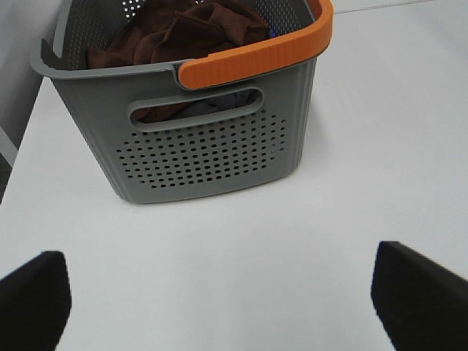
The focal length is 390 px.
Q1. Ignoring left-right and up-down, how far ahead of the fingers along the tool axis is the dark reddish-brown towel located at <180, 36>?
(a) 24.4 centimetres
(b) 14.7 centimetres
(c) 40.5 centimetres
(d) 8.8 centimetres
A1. (c)

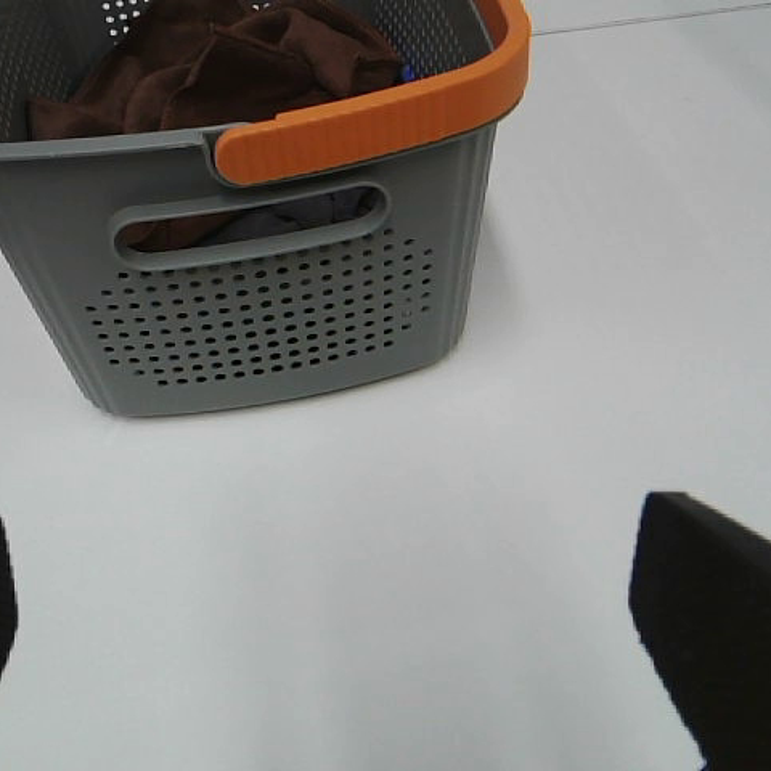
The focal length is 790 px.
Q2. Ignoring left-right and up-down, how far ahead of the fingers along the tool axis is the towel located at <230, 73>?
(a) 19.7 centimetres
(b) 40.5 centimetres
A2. (b)

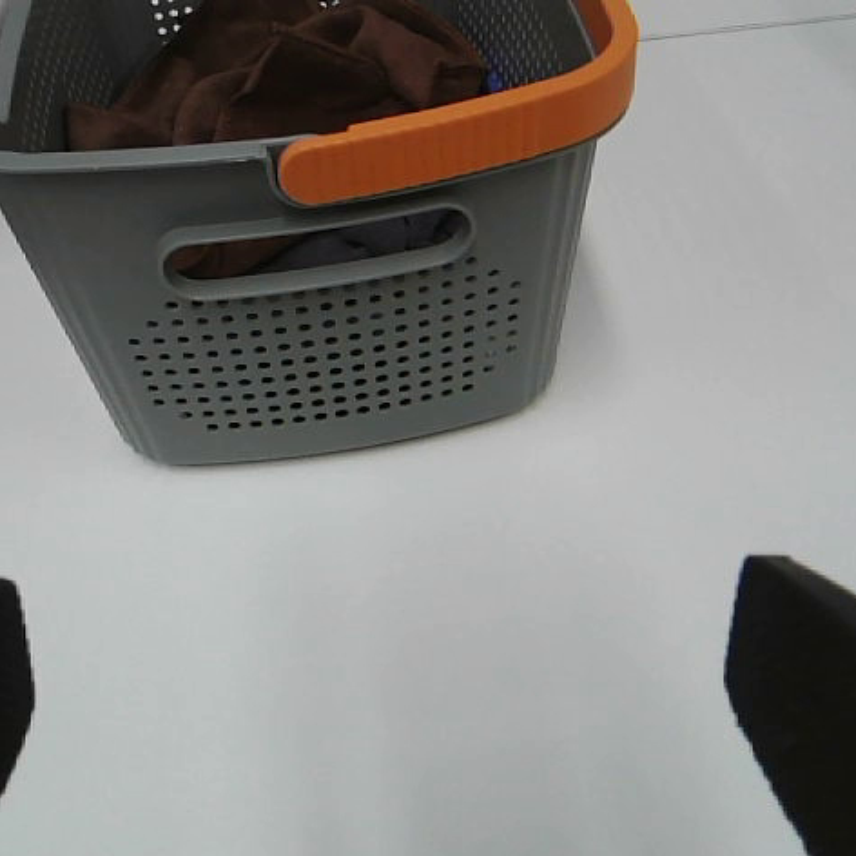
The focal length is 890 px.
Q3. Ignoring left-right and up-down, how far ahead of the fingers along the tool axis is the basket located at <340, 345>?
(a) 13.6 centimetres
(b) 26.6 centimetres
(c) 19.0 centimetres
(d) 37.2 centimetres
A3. (b)

